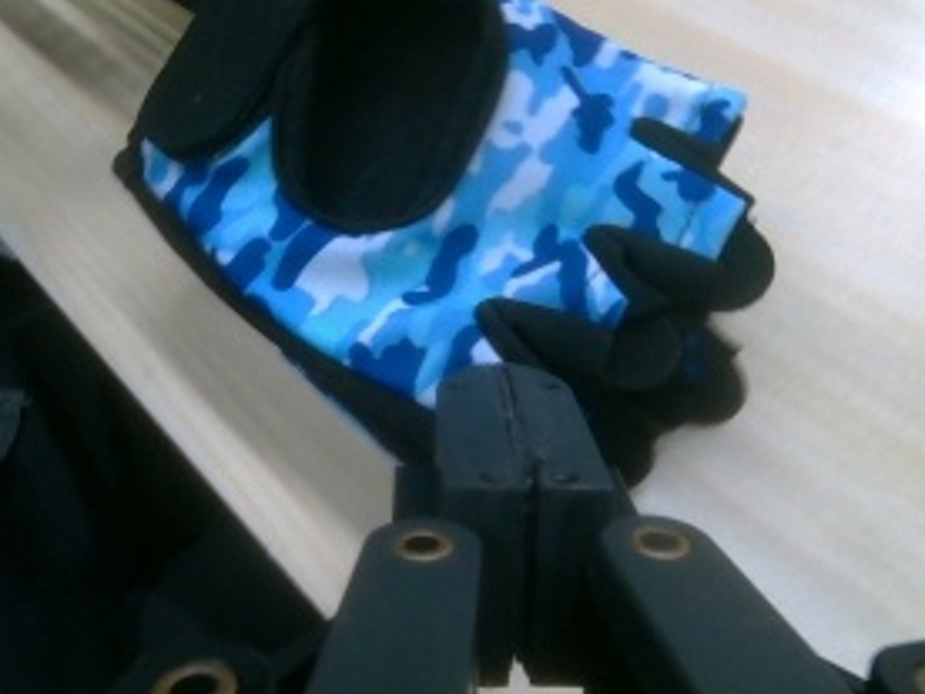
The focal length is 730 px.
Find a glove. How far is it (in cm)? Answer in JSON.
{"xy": [437, 189], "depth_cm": 13.0}
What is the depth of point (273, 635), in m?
0.248
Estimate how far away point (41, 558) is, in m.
0.272
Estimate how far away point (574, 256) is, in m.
0.125
